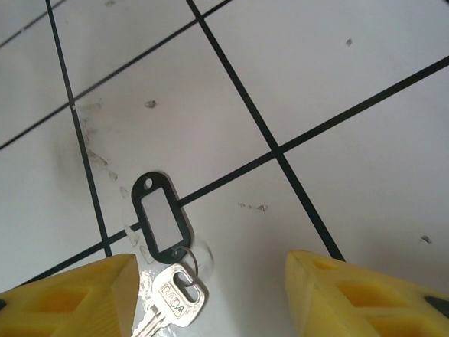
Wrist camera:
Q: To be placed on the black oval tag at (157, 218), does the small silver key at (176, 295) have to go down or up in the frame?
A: Up
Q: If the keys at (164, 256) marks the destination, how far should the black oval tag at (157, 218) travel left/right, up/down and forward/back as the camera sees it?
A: 0.4 cm right, then 1.6 cm down, then 0.8 cm back
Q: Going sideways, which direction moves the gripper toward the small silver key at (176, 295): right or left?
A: Left
